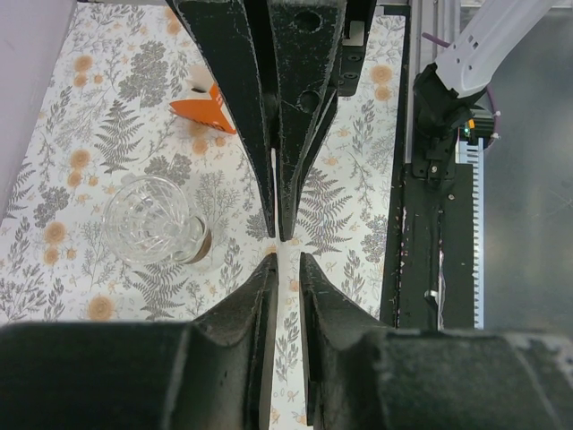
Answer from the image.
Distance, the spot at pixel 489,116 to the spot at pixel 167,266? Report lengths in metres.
Looks like 0.607 metres.

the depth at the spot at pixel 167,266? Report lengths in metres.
The camera is 0.604 metres from the spot at pixel 167,266.

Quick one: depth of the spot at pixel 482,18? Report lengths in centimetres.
Maybe 39.1 centimetres.

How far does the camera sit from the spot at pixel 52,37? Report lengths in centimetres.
That's 73.1 centimetres.

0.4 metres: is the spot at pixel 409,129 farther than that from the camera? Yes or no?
Yes.

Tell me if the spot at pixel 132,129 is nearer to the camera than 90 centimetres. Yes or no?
Yes.

